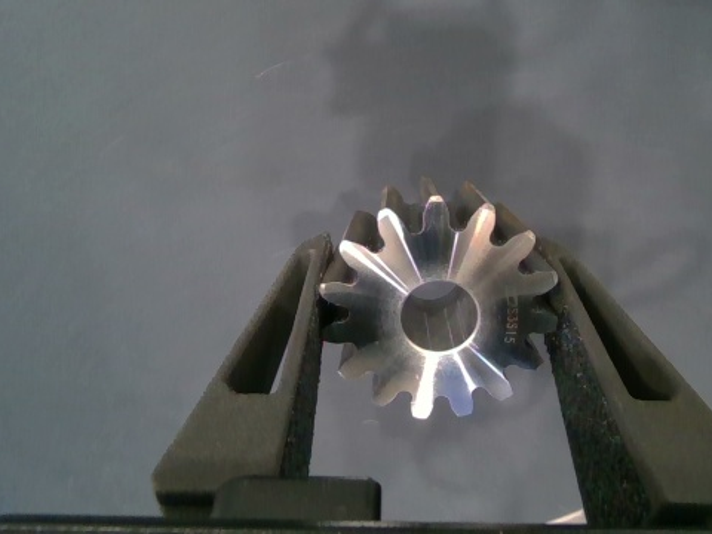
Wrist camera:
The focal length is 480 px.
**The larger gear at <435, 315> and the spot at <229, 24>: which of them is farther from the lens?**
spot at <229, 24>

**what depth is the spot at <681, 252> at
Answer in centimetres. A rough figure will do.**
18

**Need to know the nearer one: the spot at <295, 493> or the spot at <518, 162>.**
spot at <295, 493>

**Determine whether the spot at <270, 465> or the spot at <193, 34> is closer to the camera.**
spot at <270, 465>

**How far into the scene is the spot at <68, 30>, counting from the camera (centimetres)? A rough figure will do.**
17

